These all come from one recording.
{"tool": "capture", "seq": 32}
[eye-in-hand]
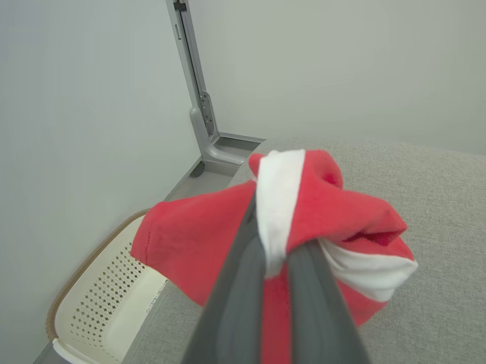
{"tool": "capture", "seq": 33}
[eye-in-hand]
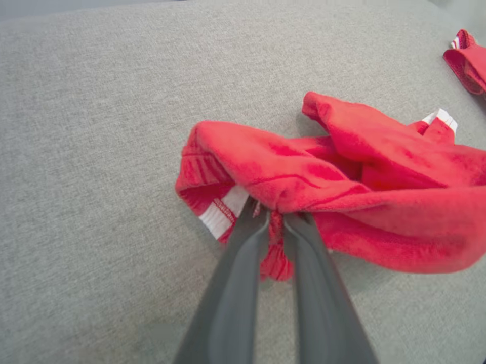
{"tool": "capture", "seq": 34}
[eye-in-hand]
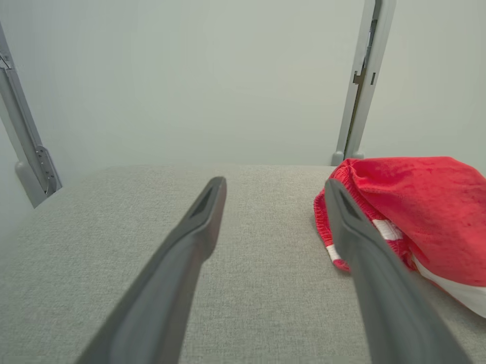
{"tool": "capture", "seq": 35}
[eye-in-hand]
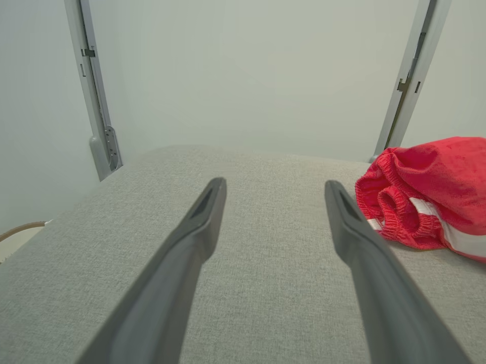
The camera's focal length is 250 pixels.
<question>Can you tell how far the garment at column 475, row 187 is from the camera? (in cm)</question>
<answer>21.6</answer>
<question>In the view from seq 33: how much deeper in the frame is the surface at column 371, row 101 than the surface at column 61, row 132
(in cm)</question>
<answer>7.7</answer>
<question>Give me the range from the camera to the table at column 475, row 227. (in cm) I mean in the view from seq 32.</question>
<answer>23.1</answer>
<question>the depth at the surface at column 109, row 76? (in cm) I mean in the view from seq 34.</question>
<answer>72.9</answer>
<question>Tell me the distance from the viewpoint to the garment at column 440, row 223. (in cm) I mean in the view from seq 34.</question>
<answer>18.9</answer>
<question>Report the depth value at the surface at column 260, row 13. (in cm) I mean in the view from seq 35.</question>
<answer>69.2</answer>
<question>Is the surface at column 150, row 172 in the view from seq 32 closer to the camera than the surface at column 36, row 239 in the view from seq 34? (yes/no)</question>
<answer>No</answer>
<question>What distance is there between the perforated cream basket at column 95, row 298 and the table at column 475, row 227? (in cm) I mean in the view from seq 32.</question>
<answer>65.2</answer>
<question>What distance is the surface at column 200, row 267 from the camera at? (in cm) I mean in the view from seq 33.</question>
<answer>16.0</answer>
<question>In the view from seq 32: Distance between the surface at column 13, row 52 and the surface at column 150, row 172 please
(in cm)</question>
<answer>35.9</answer>
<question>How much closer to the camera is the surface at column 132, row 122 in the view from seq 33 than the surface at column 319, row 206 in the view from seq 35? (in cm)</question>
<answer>14.6</answer>
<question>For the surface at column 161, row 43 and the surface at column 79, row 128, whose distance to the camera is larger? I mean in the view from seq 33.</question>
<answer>surface at column 161, row 43</answer>
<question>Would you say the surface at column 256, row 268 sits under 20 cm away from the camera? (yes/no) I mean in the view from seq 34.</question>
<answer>No</answer>
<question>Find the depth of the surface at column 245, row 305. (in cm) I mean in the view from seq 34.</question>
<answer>22.5</answer>
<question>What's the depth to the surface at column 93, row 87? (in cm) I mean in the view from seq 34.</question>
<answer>74.7</answer>
